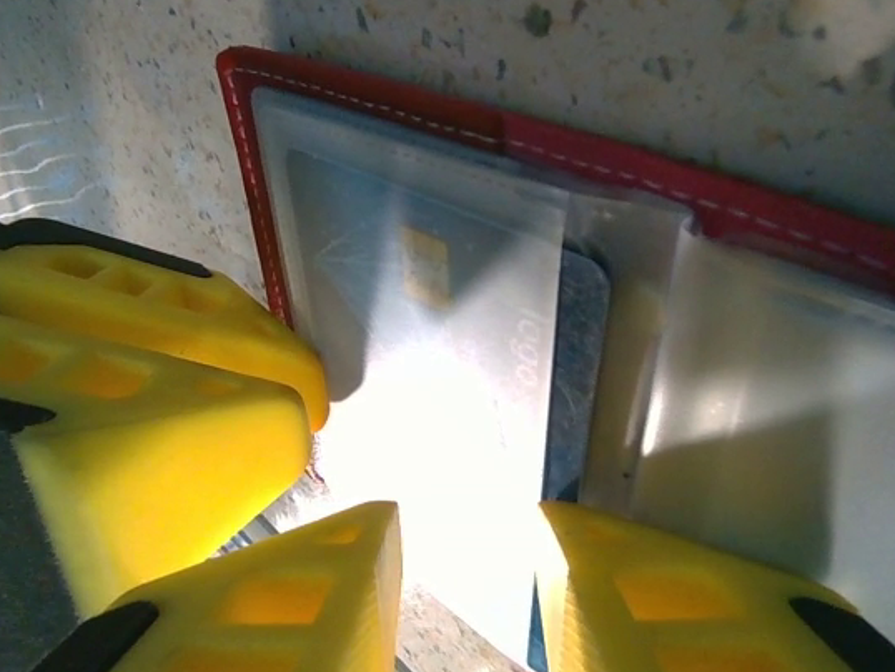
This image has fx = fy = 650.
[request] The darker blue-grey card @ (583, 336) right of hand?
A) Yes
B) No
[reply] A
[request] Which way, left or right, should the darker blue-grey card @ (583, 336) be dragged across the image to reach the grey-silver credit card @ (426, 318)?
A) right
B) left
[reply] B
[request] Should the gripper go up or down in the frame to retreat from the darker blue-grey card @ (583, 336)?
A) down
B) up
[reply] A
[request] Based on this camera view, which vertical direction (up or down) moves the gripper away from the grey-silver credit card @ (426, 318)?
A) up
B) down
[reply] B
